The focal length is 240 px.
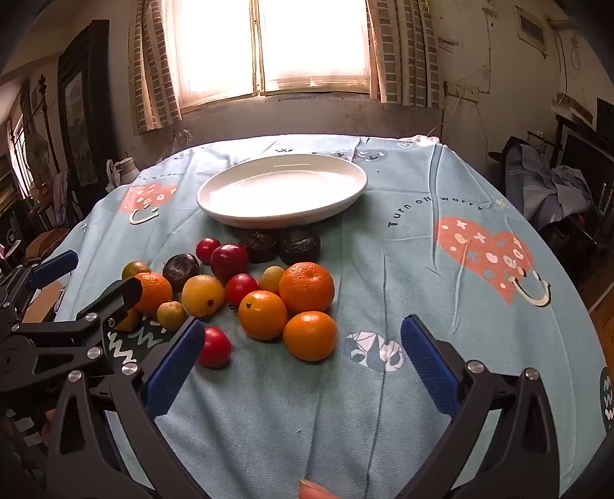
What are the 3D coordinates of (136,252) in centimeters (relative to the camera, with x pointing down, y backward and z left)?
(0.2, -27.3, 23.7)

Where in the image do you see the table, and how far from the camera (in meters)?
[440,268], 0.206 meters

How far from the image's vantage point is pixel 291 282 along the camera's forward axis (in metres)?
0.177

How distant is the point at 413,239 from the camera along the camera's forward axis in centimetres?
24.6

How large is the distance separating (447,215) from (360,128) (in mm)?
930

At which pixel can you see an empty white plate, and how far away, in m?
[345, 180], 0.358 m

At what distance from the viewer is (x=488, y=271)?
189 mm

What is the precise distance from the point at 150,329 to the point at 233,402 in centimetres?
11.0

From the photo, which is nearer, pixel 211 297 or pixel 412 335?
pixel 412 335

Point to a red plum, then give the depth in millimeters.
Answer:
[215, 348], 148 millimeters

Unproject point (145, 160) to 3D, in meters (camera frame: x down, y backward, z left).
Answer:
(-0.610, -1.241, 1.065)

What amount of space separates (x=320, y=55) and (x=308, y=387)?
1.227 meters

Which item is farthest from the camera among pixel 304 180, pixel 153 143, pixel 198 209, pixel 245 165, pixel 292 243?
pixel 153 143

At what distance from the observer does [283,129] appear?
107.4 centimetres

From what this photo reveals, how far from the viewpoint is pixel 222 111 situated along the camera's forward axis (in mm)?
1035

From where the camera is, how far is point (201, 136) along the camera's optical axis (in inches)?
44.28

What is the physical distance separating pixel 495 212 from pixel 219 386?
41.4cm

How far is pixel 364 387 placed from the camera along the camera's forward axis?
135mm

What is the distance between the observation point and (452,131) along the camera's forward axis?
896mm

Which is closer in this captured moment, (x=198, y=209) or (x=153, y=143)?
(x=198, y=209)
